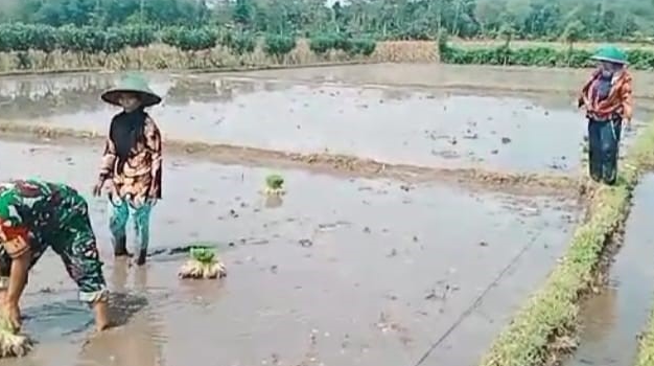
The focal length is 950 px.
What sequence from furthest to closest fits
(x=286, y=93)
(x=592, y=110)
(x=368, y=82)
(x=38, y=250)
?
(x=368, y=82) > (x=286, y=93) > (x=592, y=110) > (x=38, y=250)

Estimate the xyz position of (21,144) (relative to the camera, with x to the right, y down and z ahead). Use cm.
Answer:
(-482, -60, 1482)

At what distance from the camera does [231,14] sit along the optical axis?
58477 mm

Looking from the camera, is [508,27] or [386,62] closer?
[386,62]

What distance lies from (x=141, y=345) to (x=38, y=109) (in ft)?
52.1

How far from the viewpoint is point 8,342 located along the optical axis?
5.53 metres

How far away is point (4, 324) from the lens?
561 centimetres

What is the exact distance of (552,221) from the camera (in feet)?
33.0

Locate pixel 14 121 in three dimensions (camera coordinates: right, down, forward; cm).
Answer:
(-588, -115, 1765)

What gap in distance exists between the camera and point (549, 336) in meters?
5.92

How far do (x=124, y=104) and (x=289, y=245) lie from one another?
2111 mm

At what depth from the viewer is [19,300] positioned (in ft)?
20.7

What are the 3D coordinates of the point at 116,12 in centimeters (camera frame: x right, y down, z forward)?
(-1203, -976, 5364)

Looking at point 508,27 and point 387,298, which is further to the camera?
point 508,27

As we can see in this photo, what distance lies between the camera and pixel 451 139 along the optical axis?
53.9ft

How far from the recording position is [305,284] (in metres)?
7.33

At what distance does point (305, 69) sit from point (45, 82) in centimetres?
1140

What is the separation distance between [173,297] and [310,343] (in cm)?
141

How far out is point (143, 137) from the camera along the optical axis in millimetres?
7530

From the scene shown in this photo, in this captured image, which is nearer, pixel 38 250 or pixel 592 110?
pixel 38 250

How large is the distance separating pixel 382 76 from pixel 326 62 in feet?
29.6

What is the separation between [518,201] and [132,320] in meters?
6.00

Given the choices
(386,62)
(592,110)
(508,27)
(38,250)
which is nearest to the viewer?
(38,250)
